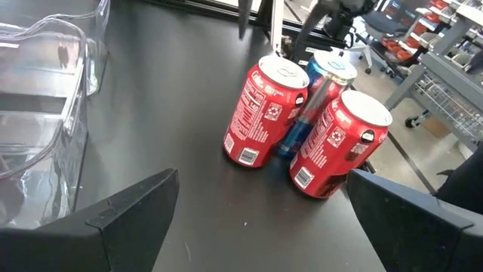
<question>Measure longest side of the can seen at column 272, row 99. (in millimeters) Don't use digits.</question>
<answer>one hundred twenty-nine millimetres</answer>
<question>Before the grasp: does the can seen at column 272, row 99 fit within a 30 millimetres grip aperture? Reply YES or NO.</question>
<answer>NO</answer>
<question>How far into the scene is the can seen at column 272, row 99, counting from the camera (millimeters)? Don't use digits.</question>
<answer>two hundred thirty-two millimetres</answer>
